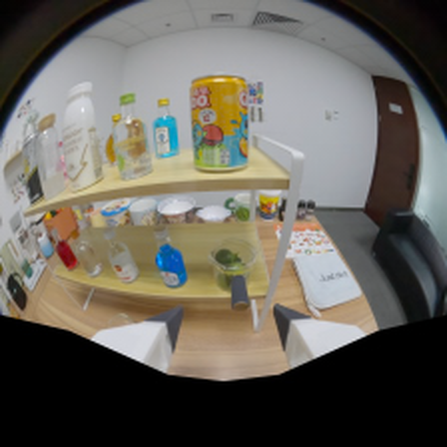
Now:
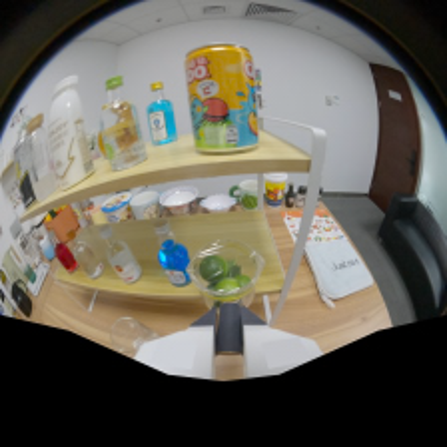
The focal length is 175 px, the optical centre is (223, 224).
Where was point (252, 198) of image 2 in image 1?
[246, 210]
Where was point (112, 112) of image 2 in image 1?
[125, 127]
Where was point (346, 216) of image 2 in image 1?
[340, 231]
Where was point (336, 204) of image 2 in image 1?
[330, 218]
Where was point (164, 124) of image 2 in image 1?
[168, 139]
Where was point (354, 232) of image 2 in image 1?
[347, 247]
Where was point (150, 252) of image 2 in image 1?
[147, 255]
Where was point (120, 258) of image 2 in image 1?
[120, 258]
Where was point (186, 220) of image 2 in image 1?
[183, 228]
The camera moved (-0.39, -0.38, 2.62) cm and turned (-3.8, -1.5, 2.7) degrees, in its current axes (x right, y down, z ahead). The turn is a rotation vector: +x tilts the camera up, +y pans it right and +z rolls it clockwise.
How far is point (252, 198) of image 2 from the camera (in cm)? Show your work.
Same point in image 1: (246, 210)
Lens distortion: small
Without the rotation = (246, 210) rotated by (3.8, 1.5, -2.7) degrees = (250, 197)
Disparity in x = 250 - 252 = -2 px, too small to triangulate
Depth ~ 61.3 cm
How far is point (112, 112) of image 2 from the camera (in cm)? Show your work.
Same point in image 1: (125, 127)
Lens distortion: too large to triangulate
Depth ~ 10.3 cm
